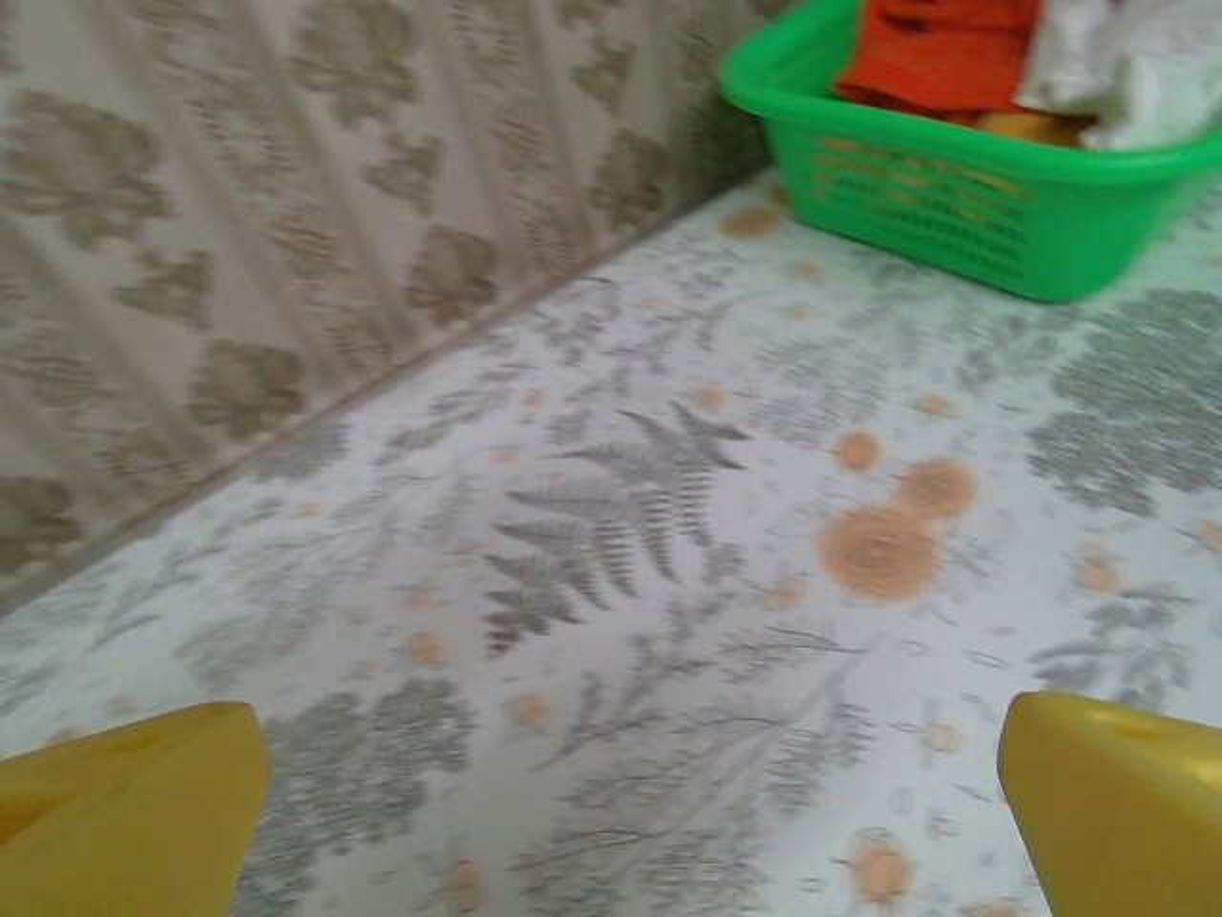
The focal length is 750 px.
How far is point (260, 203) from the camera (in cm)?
38.9
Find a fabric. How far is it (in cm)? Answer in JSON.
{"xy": [1135, 65], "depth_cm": 30.8}
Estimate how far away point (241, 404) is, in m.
0.438
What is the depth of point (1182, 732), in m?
0.077
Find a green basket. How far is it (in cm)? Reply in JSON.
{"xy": [1037, 220], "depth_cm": 33.3}
